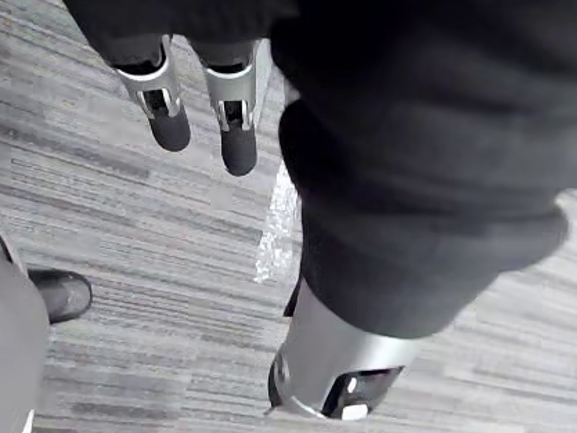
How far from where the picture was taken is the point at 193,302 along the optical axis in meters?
0.62

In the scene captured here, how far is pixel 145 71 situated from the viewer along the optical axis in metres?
0.14

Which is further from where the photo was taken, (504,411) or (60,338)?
(504,411)

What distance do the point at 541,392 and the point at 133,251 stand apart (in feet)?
2.98

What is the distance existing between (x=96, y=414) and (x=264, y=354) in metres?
0.25

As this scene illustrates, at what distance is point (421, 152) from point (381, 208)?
0.043ft

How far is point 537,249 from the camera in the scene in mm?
91

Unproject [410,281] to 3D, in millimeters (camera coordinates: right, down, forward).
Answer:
(26, 14, 90)

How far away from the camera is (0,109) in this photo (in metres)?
0.53

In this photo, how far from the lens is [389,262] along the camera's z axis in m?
0.08

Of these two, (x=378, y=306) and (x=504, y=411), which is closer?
(x=378, y=306)

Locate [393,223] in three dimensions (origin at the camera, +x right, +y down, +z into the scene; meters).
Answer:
(0.019, 0.001, 0.076)

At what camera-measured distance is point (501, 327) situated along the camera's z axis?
2.867ft

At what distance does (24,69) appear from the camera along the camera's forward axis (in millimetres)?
535

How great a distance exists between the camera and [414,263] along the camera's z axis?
0.08m

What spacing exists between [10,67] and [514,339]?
100.5cm

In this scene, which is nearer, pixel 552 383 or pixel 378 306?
pixel 378 306

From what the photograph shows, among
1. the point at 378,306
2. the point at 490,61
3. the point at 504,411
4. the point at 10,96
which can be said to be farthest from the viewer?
the point at 504,411

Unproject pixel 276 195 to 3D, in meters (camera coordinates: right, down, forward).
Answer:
(-0.021, -0.032, 0.669)

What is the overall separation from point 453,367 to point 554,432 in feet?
1.15

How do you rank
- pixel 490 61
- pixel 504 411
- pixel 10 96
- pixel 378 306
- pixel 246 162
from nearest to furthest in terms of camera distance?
pixel 490 61, pixel 378 306, pixel 246 162, pixel 10 96, pixel 504 411

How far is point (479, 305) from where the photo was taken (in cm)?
84.9

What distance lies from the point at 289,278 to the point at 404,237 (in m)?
0.61
